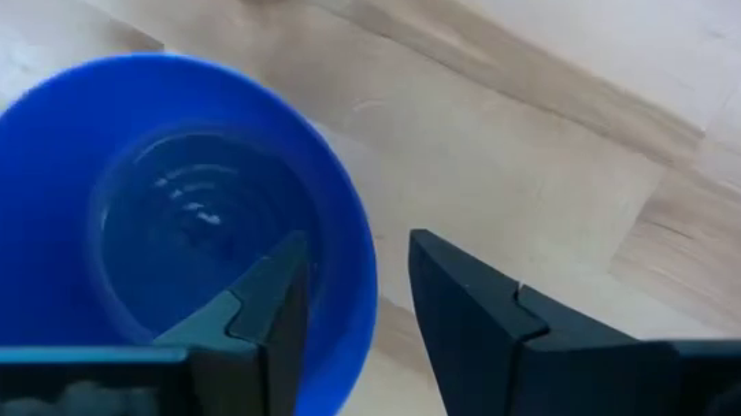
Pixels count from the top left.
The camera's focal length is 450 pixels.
How far up or down in the gripper frame must the TCP shift to be aligned with the blue bowl @ x=134, y=114? Answer: 2.4 centimeters up in the tool frame.
The blue bowl @ x=134, y=114 sideways from the fingers: how far? Answer: Close to 7.5 centimeters left.
